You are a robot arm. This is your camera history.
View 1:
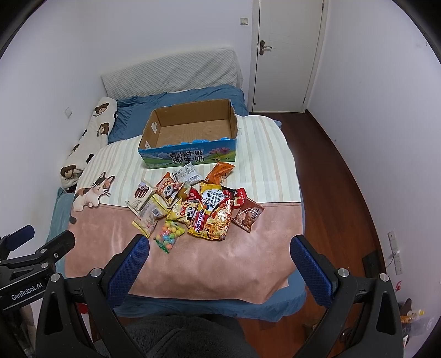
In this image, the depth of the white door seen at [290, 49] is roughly 4 feet.
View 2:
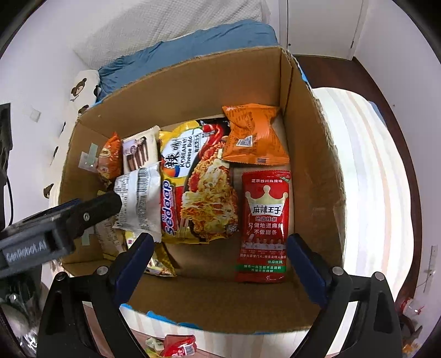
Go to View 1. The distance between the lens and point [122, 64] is 4 feet.
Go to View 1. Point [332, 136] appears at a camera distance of 6 feet.
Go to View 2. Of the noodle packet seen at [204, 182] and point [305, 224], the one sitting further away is the noodle packet seen at [204, 182].
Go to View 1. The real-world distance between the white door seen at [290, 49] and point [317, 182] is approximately 5 feet.
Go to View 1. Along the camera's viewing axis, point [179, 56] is 4 feet out.
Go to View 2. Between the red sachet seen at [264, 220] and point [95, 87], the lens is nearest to the red sachet seen at [264, 220].
